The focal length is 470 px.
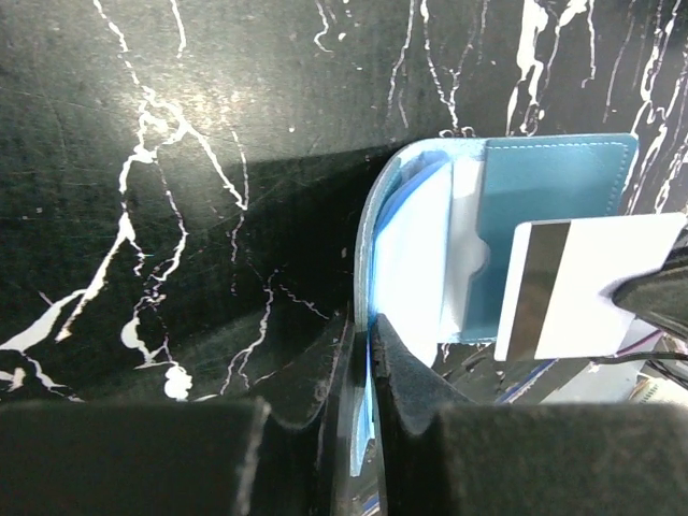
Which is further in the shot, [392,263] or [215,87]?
[392,263]

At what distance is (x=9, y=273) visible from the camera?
0.11m

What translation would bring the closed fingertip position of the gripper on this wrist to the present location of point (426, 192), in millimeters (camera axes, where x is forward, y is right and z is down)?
(2, 22, -40)

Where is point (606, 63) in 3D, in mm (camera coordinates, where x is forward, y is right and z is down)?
(230, 135, -99)

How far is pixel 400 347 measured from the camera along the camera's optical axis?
108mm

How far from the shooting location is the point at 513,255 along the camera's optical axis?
0.16m

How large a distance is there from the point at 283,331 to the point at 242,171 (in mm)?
64

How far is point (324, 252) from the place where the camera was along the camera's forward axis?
0.540 ft

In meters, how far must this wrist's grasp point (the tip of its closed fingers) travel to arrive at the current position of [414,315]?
0.03

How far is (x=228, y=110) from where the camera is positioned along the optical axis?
0.12 meters

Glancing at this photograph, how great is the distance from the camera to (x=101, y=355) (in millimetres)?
129

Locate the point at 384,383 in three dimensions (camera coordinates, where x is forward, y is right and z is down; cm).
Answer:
(8.9, 0.8, 2.4)

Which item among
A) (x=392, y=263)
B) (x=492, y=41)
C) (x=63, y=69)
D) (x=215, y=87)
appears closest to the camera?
(x=63, y=69)

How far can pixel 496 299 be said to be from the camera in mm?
190

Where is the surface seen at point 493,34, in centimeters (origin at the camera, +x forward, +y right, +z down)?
(17.0, 5.6, -8.3)

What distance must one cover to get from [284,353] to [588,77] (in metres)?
0.20

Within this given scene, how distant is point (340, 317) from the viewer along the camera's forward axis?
0.14 metres

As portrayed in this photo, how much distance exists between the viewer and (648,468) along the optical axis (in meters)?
0.03

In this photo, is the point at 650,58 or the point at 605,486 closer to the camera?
the point at 605,486

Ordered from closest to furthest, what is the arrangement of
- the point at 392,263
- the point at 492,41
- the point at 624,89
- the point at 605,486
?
1. the point at 605,486
2. the point at 392,263
3. the point at 492,41
4. the point at 624,89

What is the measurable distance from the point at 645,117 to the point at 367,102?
24.2 cm

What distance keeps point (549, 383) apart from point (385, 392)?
0.39 metres

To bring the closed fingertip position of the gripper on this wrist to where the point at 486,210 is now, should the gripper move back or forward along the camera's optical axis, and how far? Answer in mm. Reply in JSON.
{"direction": "forward", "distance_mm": 26}

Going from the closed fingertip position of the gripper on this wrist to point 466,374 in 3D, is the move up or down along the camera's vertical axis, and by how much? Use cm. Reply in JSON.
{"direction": "down", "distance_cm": 5.6}

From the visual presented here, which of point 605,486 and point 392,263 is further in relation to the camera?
point 392,263

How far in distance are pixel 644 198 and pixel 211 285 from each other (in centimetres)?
36.4

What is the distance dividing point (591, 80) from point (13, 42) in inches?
9.37
